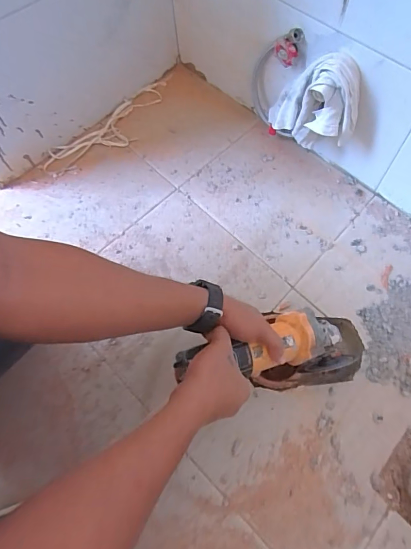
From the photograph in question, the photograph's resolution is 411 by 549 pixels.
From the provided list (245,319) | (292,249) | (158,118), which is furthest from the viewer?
(158,118)

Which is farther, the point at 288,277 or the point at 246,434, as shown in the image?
the point at 288,277

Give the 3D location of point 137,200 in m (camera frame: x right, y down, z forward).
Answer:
(-0.133, -0.153, 0.781)

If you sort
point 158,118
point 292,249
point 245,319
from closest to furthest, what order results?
point 245,319 → point 292,249 → point 158,118

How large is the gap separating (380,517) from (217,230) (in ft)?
1.650

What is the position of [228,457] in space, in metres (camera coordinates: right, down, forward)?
(0.038, 0.255, 0.612)

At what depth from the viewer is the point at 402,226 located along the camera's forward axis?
0.720m

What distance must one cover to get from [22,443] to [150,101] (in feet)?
2.301

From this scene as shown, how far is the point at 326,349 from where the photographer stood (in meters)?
0.600

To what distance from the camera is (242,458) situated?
610 mm

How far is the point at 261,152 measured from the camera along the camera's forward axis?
79.9 centimetres

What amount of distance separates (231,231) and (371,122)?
1.066 feet

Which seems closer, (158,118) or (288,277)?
(288,277)

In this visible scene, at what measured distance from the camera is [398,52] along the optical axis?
1.596 feet

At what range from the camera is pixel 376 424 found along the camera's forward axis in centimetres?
61.1

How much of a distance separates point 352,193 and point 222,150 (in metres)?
0.291

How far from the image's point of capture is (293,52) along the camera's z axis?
23.83 inches

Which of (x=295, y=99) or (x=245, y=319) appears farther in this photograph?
(x=295, y=99)

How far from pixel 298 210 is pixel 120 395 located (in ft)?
1.470

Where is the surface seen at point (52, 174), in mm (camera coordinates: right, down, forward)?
(-314, -216, 826)

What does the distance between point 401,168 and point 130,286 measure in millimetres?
526

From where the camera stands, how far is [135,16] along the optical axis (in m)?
0.744

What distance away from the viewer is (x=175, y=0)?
0.767m
